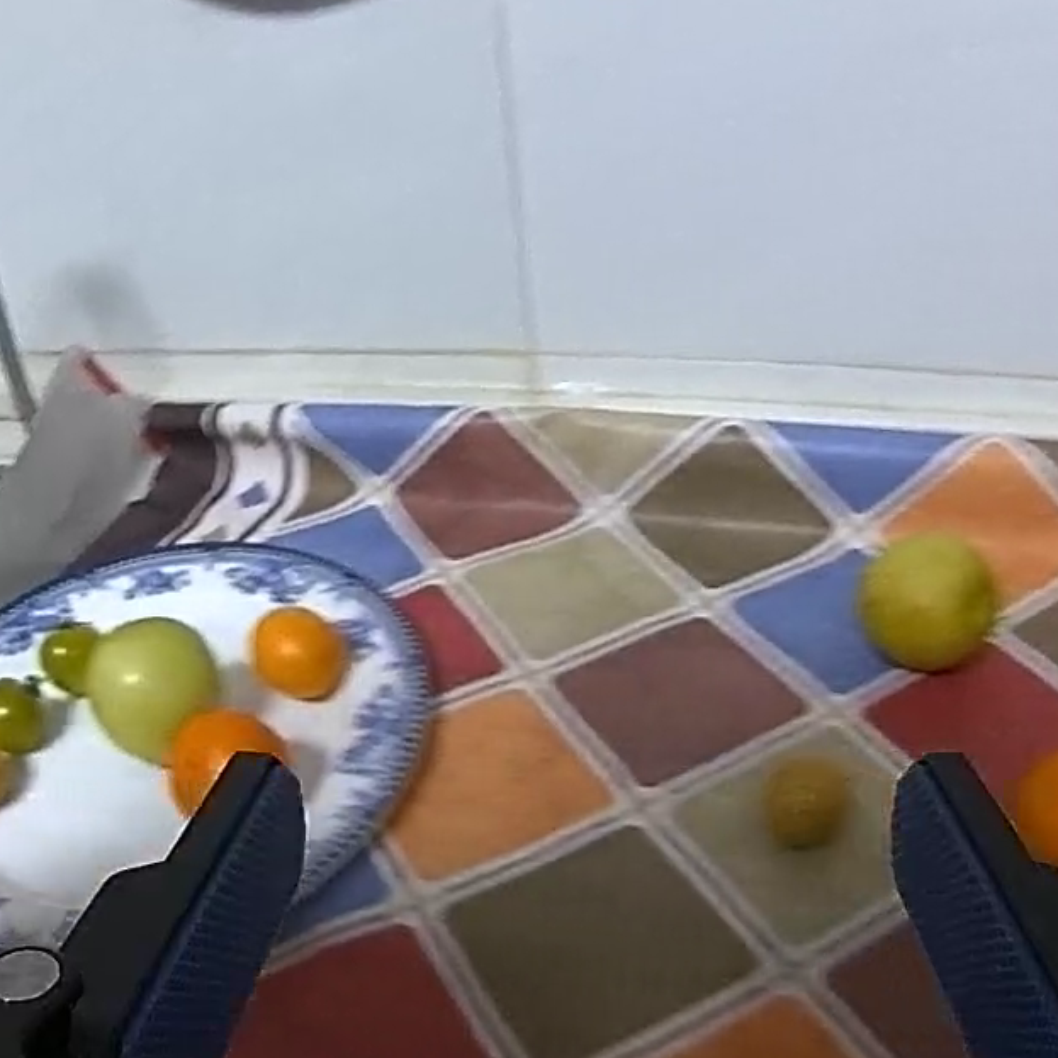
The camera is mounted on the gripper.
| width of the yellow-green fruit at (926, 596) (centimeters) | 4.7 |
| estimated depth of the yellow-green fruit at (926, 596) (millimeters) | 336 |
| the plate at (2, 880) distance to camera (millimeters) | 281 |
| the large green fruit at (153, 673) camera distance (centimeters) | 31.4 |
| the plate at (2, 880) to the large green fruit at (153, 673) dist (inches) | 3.5 |
